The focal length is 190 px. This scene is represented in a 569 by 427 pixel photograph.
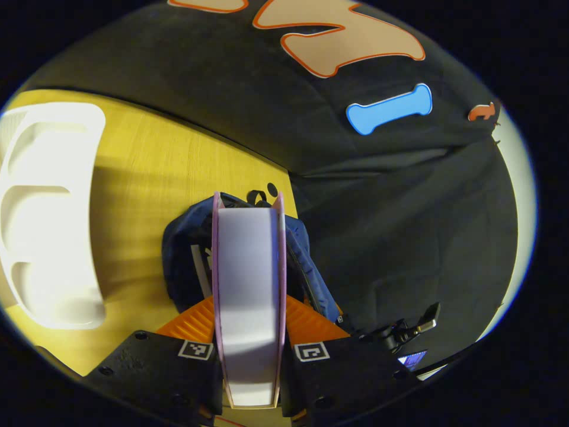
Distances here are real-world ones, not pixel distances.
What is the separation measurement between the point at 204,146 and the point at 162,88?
21.0 centimetres

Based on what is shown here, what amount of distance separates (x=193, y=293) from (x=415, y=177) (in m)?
0.84

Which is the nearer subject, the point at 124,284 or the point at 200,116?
the point at 124,284

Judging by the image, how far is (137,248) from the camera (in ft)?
0.76

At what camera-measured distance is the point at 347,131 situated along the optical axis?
0.47m

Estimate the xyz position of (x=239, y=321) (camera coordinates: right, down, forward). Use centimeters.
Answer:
(-2.2, 6.7, 8.5)

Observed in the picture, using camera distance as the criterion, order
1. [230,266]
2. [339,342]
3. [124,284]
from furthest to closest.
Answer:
[124,284] > [230,266] > [339,342]

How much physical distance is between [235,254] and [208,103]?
1.281 feet

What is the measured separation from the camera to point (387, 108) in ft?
1.18

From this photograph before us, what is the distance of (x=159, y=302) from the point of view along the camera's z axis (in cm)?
22.8

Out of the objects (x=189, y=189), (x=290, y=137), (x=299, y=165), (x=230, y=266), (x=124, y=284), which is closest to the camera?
(x=230, y=266)

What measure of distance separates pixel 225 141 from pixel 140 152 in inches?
10.65

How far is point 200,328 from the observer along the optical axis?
0.262 ft

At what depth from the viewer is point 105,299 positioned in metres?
0.15

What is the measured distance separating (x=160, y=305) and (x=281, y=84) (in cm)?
50.6

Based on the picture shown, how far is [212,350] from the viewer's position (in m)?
0.06

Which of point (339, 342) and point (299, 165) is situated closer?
point (339, 342)

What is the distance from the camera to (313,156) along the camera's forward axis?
0.61 meters

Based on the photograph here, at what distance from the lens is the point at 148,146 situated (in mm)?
283

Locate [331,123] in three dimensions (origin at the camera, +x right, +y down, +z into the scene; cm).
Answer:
(13.1, -26.3, 43.4)

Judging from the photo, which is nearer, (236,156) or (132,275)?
(132,275)

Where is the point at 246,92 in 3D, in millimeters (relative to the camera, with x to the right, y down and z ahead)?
(-64, -277, 304)

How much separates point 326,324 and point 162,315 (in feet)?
0.93
